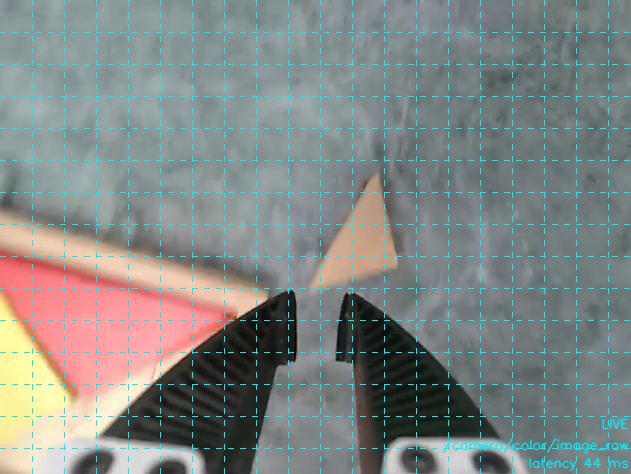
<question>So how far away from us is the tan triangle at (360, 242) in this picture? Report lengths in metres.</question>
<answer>0.167 m</answer>
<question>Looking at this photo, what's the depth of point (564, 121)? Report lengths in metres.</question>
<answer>0.163 m</answer>
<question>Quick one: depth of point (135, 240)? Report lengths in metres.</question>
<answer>0.175 m</answer>
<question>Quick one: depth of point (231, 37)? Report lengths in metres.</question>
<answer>0.160 m</answer>
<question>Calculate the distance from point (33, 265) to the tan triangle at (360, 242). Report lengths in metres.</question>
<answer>0.122 m</answer>
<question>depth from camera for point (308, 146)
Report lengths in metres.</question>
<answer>0.167 m</answer>
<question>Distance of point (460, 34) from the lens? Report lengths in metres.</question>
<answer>0.159 m</answer>
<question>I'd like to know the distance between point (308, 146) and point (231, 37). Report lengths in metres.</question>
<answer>0.046 m</answer>
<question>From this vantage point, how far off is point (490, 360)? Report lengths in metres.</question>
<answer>0.182 m</answer>
